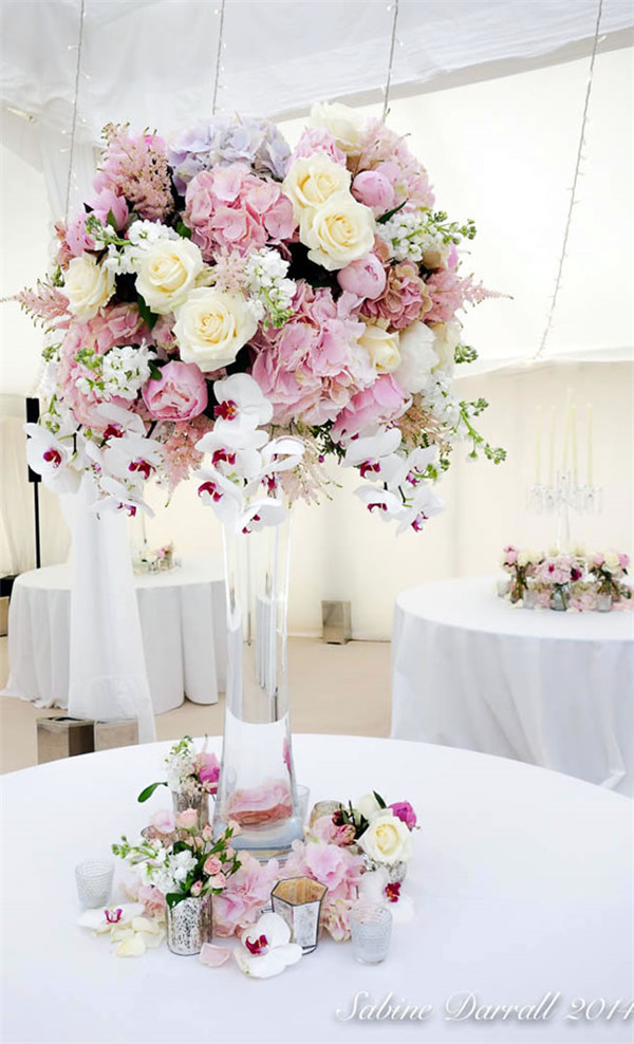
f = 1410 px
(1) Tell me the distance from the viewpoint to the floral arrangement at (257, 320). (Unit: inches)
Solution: 61.7
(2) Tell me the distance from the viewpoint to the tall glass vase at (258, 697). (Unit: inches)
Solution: 68.2
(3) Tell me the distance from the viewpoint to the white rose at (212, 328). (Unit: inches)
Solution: 60.9
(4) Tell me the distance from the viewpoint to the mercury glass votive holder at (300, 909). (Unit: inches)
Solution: 62.4
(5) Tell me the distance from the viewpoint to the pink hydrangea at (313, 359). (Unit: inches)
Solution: 62.0
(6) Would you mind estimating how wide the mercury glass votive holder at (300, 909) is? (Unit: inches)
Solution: 2.1
